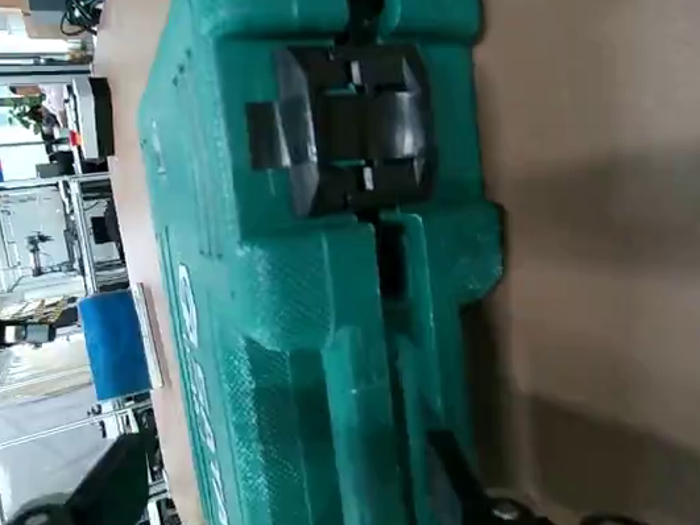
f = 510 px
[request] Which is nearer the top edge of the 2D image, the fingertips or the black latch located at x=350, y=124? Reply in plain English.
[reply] The black latch located at x=350, y=124 is closer to the top edge than the fingertips.
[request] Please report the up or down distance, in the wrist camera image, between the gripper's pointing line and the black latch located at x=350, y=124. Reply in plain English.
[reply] Move 92 millimetres up.
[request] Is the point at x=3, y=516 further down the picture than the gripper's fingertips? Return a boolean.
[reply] True.
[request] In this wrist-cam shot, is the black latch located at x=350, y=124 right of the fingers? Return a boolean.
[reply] True
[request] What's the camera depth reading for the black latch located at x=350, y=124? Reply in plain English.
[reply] Approximately 139 millimetres.
